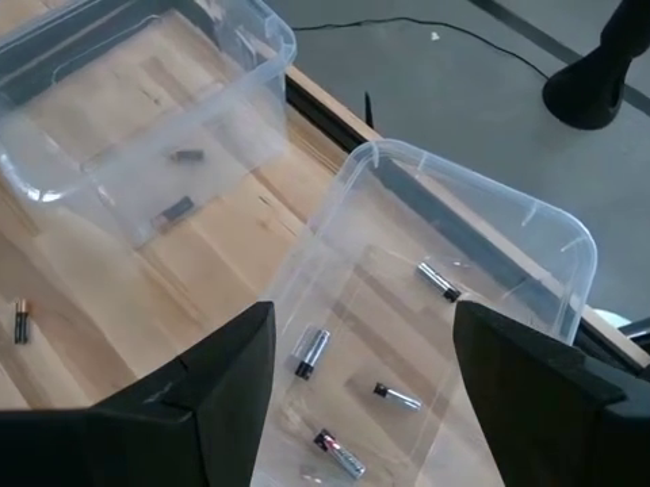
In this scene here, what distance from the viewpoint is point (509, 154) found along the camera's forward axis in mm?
1534

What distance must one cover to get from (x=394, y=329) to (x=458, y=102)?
141.0cm

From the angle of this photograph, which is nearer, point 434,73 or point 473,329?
point 473,329

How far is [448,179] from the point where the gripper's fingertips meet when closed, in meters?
0.246

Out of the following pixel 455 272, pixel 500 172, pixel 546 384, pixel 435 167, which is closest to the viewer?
pixel 546 384

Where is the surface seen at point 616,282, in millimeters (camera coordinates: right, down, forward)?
(907, 120, 1348)

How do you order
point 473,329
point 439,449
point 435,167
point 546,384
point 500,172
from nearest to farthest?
point 546,384 < point 473,329 < point 435,167 < point 439,449 < point 500,172

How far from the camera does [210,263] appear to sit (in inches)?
18.15

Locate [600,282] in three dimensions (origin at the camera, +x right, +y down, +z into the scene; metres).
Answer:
(0.856, 0.120, 1.349)

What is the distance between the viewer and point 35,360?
42.5 centimetres

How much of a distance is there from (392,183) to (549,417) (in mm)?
433

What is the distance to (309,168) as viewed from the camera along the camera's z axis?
503mm

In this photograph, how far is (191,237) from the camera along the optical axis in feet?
1.552

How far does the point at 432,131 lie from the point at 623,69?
63.9 cm

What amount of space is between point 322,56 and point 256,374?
5.935 ft

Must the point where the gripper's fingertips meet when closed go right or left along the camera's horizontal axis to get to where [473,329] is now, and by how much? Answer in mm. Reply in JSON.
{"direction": "right", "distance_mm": 20}

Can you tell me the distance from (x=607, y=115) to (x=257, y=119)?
62.81 inches

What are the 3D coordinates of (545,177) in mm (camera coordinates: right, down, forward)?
(754, -225, 1495)

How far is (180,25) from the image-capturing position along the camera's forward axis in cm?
59.8

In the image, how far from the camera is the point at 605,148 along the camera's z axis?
60.63 inches

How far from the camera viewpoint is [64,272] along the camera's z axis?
45.9 centimetres

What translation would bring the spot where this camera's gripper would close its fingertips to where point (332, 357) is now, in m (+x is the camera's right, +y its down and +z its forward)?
(-0.004, 0.090, 0.311)

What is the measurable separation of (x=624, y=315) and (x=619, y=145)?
63.2cm

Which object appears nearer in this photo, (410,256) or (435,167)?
(435,167)

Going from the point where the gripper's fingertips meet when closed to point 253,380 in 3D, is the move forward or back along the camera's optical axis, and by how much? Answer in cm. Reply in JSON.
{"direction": "back", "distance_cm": 2.5}

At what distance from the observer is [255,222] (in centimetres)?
47.8

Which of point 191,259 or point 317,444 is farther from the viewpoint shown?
point 191,259
